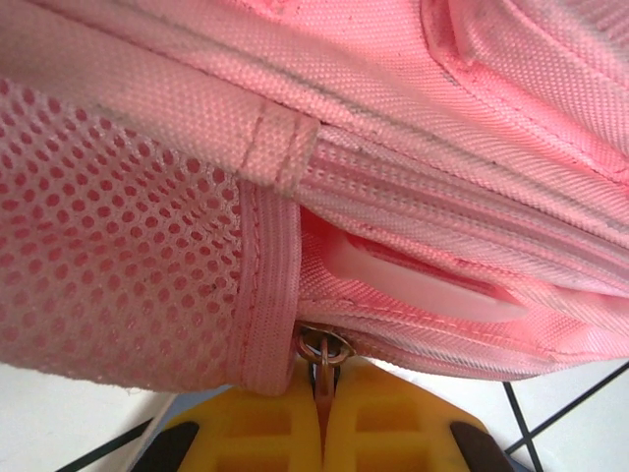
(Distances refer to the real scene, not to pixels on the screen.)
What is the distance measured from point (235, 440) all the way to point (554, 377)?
0.620 ft

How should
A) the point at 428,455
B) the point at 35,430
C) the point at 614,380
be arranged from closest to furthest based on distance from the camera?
the point at 428,455 < the point at 35,430 < the point at 614,380

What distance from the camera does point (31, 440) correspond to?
0.130 meters

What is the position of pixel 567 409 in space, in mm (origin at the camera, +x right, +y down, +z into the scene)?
(129, 86, 194)

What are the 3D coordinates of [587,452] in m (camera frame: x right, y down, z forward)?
(0.142, 0.111, 0.199)

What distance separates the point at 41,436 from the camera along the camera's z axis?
0.131 m

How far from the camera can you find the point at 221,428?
0.204 ft

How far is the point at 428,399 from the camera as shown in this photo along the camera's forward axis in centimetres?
7.1

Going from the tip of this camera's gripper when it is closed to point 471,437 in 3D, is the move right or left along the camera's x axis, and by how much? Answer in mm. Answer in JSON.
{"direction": "right", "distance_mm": 23}

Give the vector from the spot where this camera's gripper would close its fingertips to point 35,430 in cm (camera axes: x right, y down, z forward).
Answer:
(-9.5, 3.1, 3.6)

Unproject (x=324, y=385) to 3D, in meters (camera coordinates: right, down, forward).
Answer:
(0.002, 0.029, 0.076)

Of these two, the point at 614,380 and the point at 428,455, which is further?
the point at 614,380

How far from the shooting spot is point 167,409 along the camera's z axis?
14.1 centimetres

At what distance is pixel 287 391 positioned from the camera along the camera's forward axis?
0.073 metres

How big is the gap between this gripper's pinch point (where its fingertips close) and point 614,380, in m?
0.194

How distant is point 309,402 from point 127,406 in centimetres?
9.9

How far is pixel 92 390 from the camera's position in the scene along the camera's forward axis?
0.134m

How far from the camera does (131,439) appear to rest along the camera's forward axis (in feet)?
0.454

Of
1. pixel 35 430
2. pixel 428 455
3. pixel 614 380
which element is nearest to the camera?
pixel 428 455

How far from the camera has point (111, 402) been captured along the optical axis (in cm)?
13.6

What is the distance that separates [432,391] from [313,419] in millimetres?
124

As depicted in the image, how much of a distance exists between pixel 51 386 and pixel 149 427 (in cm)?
3.6

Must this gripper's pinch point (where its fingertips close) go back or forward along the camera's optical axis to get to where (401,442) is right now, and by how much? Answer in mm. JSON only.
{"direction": "back", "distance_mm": 35}

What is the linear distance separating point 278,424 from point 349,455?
0.048 feet

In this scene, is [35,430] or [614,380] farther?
[614,380]
